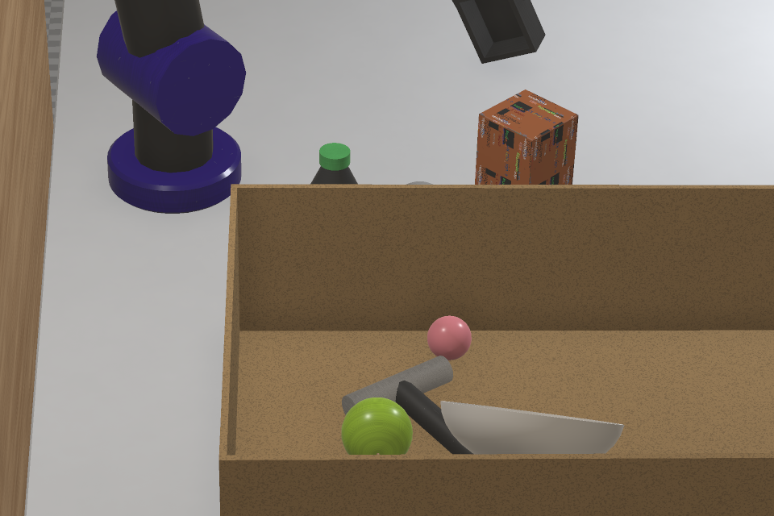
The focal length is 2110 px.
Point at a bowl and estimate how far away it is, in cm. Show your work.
Pixel: (526, 430)
Endpoints: (447, 425), (612, 446)
Size in pixels = √((612 - 447)² + (446 - 425)²) = 166 px
True size ≈ 14.4 cm
Distance = focal length · true size / size in pixels = 2110 · 14.4 / 166 = 183.0 cm
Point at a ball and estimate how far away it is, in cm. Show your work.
Pixel: (449, 337)
Endpoints: (427, 338), (471, 338)
Size in pixels = 471 - 427 = 44 px
True size ≈ 4.2 cm
Distance = focal length · true size / size in pixels = 2110 · 4.2 / 44 = 201.4 cm
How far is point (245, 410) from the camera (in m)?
1.964
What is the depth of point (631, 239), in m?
2.021
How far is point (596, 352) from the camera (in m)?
2.052
